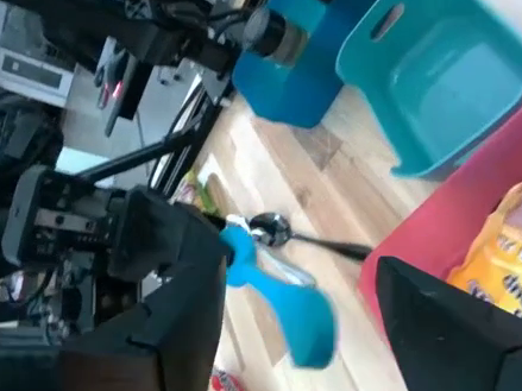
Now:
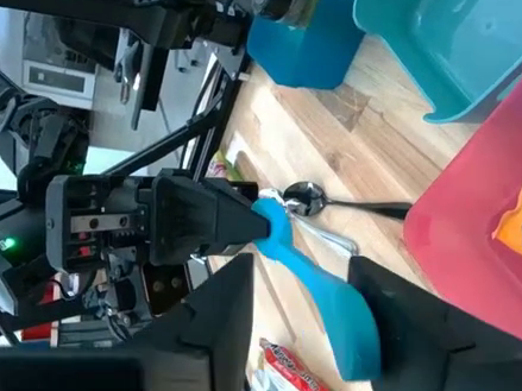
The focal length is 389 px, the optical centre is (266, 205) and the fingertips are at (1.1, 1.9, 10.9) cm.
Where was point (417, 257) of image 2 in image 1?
[371, 299]
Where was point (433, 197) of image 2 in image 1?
[393, 244]
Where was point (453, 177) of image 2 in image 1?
[413, 228]
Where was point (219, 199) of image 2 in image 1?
[188, 219]
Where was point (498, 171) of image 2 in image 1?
[451, 229]
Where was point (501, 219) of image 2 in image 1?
[449, 273]
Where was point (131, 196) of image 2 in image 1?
[101, 204]
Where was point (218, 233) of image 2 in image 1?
[182, 252]
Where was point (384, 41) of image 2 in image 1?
[362, 92]
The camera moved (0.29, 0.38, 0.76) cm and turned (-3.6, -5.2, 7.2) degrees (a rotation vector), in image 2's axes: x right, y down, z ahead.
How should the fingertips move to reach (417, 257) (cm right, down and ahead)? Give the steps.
Same point in image 1: (371, 299)
Lens distortion: small
With the camera's turn undone = (371, 299) rotated by (3.6, 5.2, -7.2) degrees = (418, 260)
Parallax in y = 260 − 257 = 3 px, too small to triangulate
Depth by eye ≈ 23.2 cm
Right of the camera = (x − centre x) × depth ÷ focal length = (417 − 266) × 23.2 ÷ 389 = 9.0 cm
Down from the camera = (y − centre y) × depth ÷ focal length = (257 − 205) × 23.2 ÷ 389 = 3.1 cm
Offset = (right, down, depth) − fingertips = (9.0, 3.1, 23.2) − (1.1, 1.9, 10.9) = (7.9, 1.2, 12.3) cm
Would closing now pinch that exact spot? no
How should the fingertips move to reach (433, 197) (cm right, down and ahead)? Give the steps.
Same point in image 1: (393, 244)
Lens distortion: small
With the camera's turn undone = (393, 244) rotated by (3.6, 5.2, -7.2) degrees = (435, 201)
Parallax in y = 201 − 197 = 4 px, too small to triangulate
Depth by eye ≈ 23.1 cm
Right of the camera = (x − centre x) × depth ÷ focal length = (433 − 266) × 23.1 ÷ 389 = 9.9 cm
Down from the camera = (y − centre y) × depth ÷ focal length = (197 − 205) × 23.1 ÷ 389 = -0.5 cm
Offset = (right, down, depth) − fingertips = (9.9, -0.5, 23.1) − (1.1, 1.9, 10.9) = (8.8, -2.4, 12.2) cm
Would closing now pinch that exact spot? no
